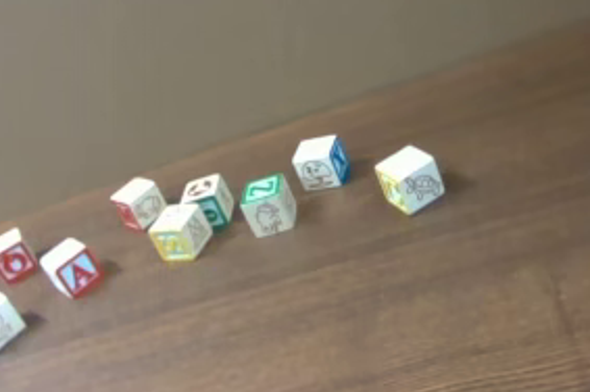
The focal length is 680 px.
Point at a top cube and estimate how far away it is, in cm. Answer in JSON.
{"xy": [320, 157], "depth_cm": 49.8}
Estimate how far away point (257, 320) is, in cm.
40.5
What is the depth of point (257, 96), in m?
0.641
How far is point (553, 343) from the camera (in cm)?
31.4
